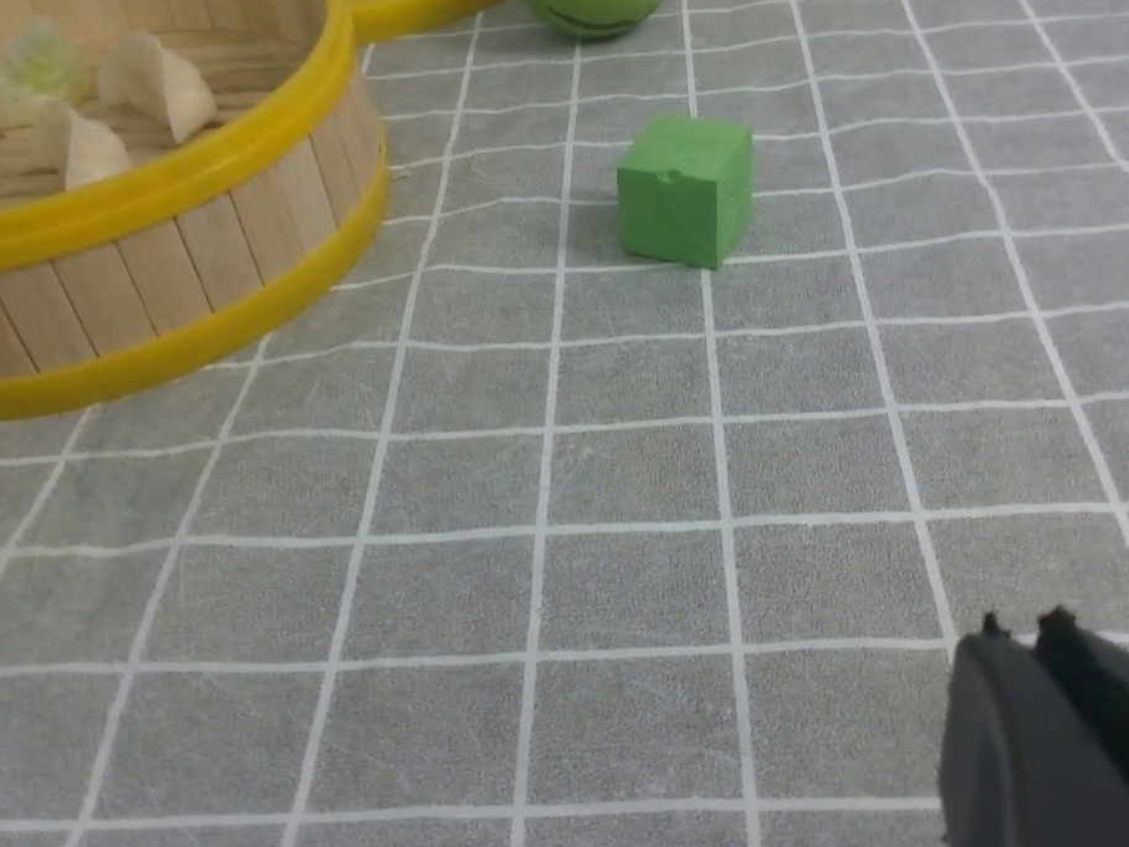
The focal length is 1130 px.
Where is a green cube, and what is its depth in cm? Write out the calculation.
Location: (688, 188)
Endpoints: (673, 262), (693, 119)
Span in the image = √((693 − 673)² + (262 − 119)²) = 144 px
Real span ≈ 4.7 cm
Distance from the camera = focal length × real span ÷ span in the image = 1130 × 4.7 ÷ 144 = 36.9 cm
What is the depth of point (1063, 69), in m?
0.445
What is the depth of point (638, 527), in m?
0.296
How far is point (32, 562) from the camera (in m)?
0.309
